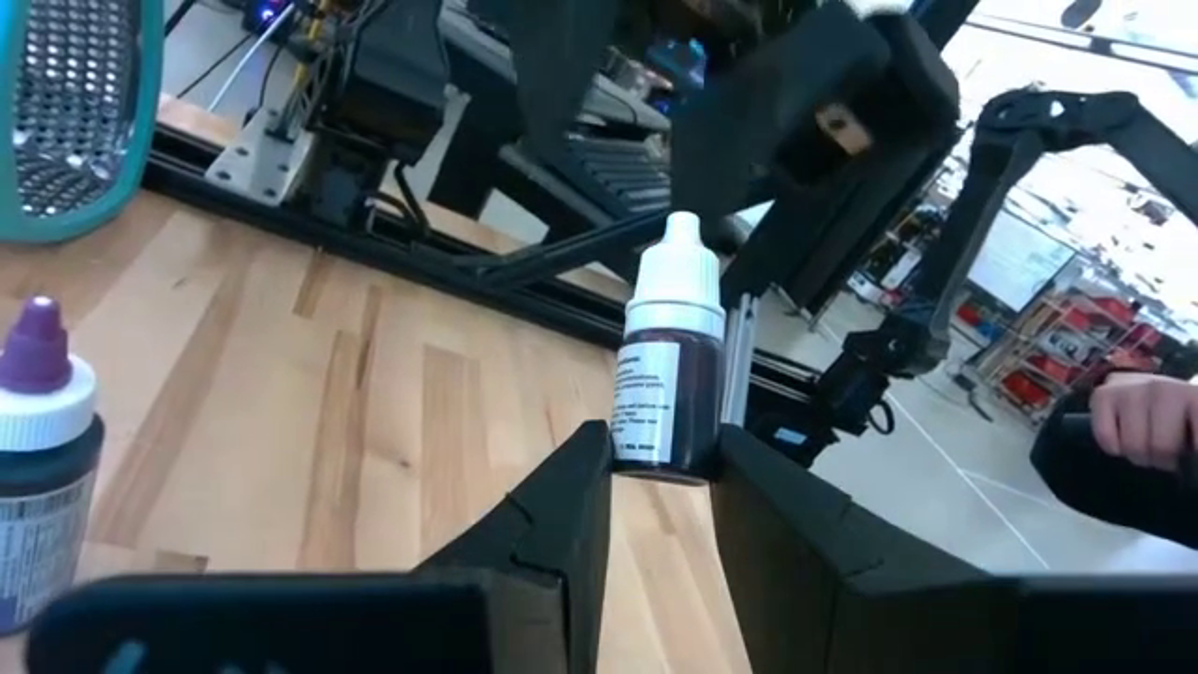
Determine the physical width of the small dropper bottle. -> 0.017 m
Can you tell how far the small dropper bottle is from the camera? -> 0.098 m
